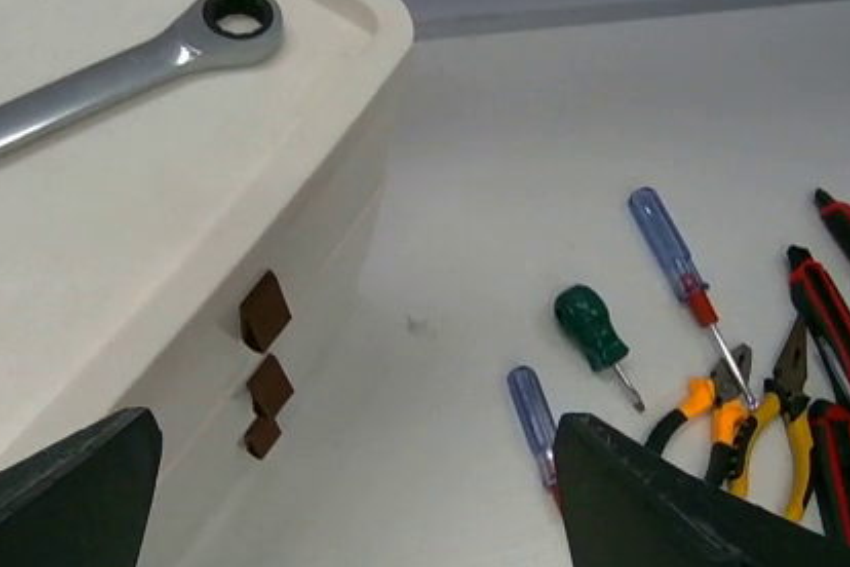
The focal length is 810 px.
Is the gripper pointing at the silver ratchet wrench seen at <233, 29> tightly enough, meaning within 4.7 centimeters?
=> no
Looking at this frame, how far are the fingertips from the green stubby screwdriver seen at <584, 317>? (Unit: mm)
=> approximately 417 millimeters
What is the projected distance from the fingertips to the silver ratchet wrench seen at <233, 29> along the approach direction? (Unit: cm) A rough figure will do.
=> approximately 22 centimeters
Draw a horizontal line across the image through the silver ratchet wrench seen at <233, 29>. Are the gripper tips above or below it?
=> below
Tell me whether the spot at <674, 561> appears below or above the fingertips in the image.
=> below
